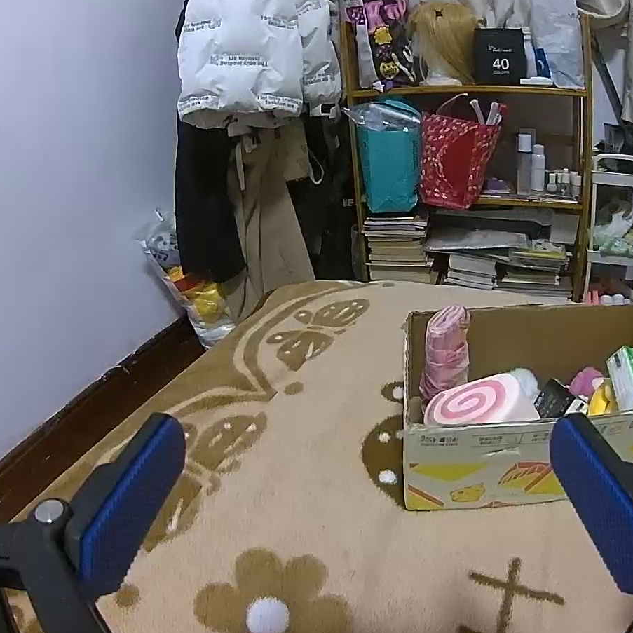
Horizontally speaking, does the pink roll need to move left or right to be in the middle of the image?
Left.
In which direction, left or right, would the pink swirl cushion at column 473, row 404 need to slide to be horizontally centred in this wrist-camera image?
Left.
